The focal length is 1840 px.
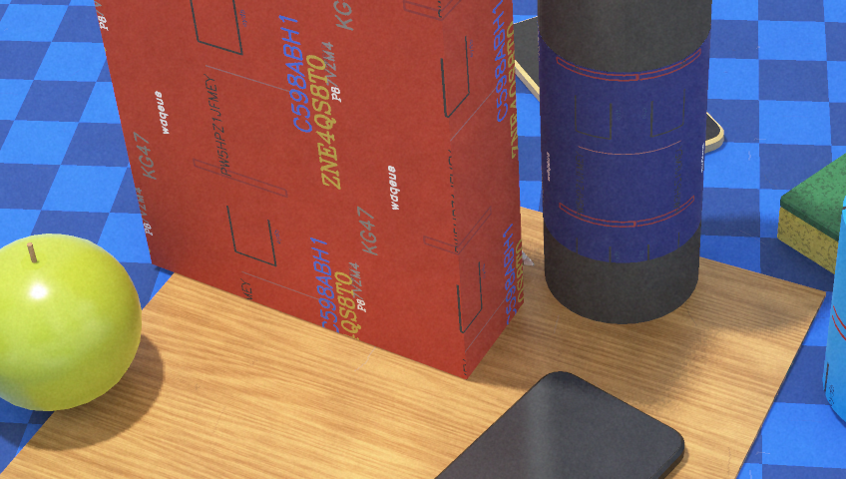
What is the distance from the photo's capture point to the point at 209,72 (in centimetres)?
81.5

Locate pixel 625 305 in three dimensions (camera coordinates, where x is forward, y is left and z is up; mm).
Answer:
(872, -96, -32)

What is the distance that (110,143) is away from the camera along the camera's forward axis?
101.5 centimetres

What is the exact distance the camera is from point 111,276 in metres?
0.834

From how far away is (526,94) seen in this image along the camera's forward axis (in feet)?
3.360

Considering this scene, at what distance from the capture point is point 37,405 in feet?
2.730

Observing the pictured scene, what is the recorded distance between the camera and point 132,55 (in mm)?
836

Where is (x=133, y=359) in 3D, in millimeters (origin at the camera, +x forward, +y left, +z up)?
(883, 139, -58)

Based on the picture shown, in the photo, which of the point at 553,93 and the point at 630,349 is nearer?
the point at 553,93

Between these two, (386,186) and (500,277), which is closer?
(386,186)

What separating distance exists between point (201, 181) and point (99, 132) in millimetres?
176

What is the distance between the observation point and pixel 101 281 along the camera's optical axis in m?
0.827

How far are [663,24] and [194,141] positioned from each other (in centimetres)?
22.8

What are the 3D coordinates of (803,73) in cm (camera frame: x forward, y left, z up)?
(102.2, -21.2, 9.2)

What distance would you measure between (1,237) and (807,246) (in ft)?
1.359

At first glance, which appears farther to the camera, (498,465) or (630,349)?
(630,349)

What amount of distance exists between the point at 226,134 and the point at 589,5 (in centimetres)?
18.1

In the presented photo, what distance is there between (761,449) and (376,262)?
192 mm

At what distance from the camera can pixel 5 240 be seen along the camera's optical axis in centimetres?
95.9

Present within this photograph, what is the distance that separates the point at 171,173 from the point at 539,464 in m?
0.226

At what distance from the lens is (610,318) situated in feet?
2.883
